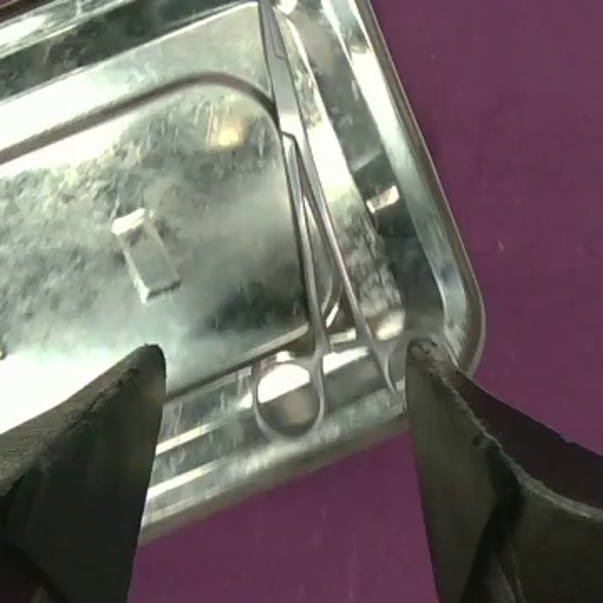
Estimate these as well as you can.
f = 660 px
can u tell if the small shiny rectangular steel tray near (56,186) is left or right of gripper Left.
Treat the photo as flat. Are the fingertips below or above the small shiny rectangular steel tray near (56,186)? Below.
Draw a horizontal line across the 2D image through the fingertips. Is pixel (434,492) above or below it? Below.
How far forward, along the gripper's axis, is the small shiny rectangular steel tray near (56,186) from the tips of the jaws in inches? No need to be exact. 3 inches.
